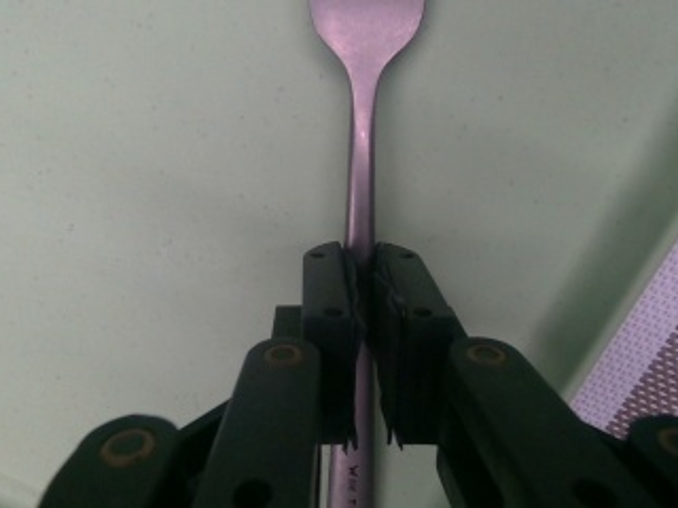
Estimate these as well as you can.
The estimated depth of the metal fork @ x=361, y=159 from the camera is 10.3 centimetres.
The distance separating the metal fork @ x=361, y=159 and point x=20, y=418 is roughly 13.0 centimetres.
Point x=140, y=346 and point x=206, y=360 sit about 1.9 centimetres from each other.
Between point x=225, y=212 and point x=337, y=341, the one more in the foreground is point x=337, y=341.
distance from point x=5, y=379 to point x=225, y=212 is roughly 9.0 centimetres
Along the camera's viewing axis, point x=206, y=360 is 12.4 centimetres out.
